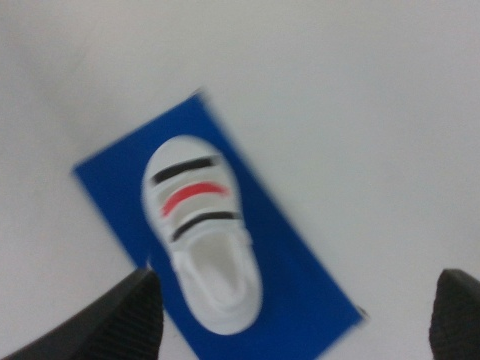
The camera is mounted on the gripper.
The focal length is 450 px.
What left-right shift would put the TCP in line with the shoe at x=200, y=235 in cm? Round it.
Answer:
My estimate is 5cm left.
How far does the hand have to reach forward to get level with the shoe at x=200, y=235 in cm? Round it.
Answer:
Looks like 12cm.
